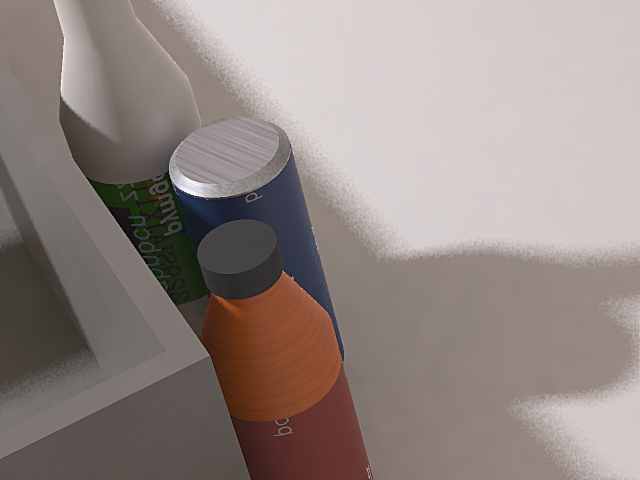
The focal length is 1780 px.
<question>From where this photo was taken, how far away is pixel (141,468)? Answer in millimeters. No need to be exact.</question>
<answer>Approximately 622 millimetres</answer>
<question>At what distance from the camera does pixel (28,325) appear? Answer in millimeters. No need to be exact.</question>
<answer>Approximately 895 millimetres</answer>
<question>Let me know the depth of the bottle at (277,362). Answer in millimeters. No need to be exact.</question>
<answer>Approximately 666 millimetres</answer>
<question>Which object, pixel (90,111) or pixel (34,95), has more distance to the camera?</question>
<answer>Pixel (34,95)</answer>
